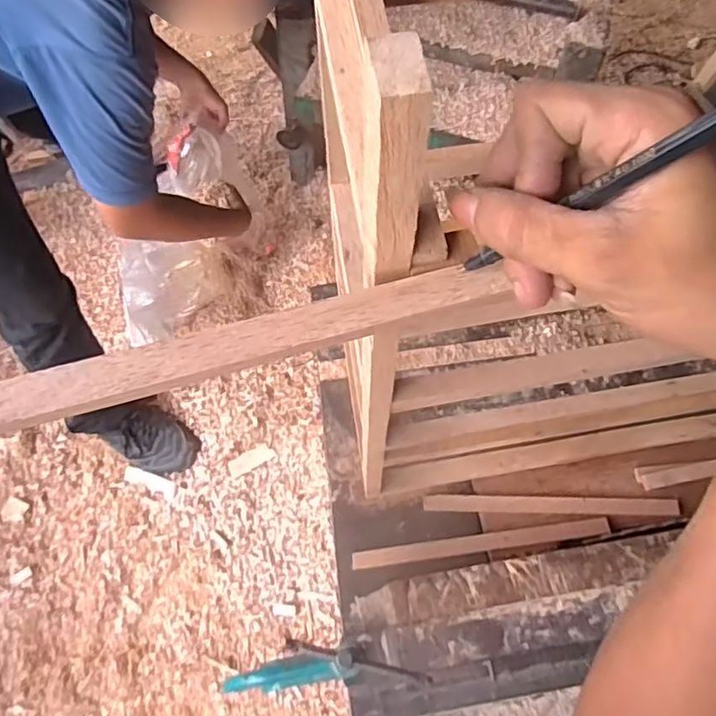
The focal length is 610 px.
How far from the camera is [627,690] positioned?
304 millimetres

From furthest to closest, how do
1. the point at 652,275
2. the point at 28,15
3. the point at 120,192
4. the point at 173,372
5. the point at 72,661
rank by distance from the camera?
the point at 72,661
the point at 120,192
the point at 28,15
the point at 173,372
the point at 652,275

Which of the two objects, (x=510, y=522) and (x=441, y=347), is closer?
(x=510, y=522)

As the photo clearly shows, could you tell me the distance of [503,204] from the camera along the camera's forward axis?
0.632 feet

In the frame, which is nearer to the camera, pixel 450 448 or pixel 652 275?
pixel 652 275

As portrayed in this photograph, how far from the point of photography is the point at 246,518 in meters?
1.390

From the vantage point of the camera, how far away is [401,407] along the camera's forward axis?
427 mm

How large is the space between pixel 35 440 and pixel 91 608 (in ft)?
1.268

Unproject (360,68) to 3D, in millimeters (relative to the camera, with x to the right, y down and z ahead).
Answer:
(2, -144, 278)

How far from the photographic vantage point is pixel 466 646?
65.2 cm

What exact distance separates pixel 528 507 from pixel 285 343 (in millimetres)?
589

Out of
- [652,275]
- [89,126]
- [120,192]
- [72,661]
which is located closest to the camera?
[652,275]

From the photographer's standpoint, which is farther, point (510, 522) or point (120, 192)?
point (120, 192)

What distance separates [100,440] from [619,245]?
1.497 metres

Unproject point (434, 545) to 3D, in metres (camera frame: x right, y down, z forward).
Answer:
(0.089, 0.195, 0.737)

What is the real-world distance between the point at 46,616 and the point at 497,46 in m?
1.459

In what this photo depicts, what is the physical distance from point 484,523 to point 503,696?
157 mm

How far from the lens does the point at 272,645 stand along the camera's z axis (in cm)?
133.4

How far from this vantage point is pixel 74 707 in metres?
1.344

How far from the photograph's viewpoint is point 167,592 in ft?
4.562

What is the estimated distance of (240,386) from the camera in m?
1.441

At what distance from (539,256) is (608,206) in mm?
26

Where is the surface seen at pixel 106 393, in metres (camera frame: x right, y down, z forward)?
(-0.087, 0.009, 0.225)
